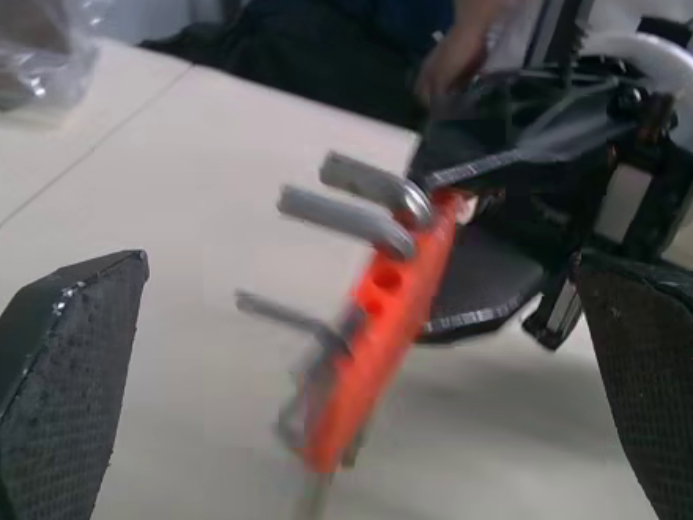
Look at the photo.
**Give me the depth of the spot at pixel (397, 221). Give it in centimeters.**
10.1 centimeters

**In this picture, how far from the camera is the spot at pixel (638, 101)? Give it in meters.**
0.148 meters

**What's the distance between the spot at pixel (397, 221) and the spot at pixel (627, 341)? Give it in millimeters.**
37 millimeters

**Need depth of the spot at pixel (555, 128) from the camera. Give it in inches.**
5.4 inches

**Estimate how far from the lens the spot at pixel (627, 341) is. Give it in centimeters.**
9.0 centimeters

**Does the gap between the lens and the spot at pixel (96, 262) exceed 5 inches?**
no

